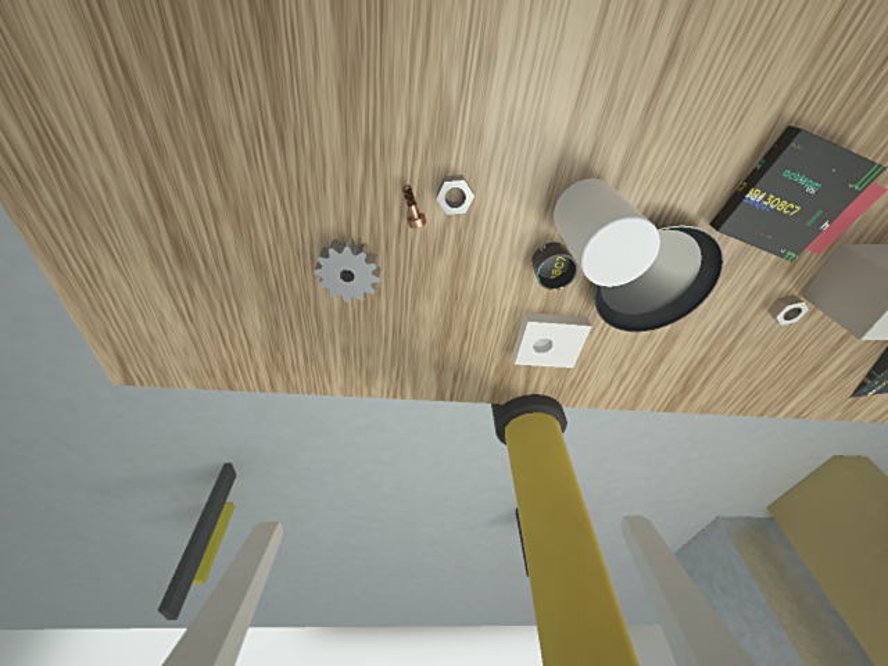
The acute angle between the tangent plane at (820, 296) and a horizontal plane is 90 deg.
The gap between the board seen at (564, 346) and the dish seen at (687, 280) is 0.5 inches.
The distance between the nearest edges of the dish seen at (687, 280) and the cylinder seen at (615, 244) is 0.6 inches.
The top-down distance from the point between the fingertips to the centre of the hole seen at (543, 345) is 7.6 inches.
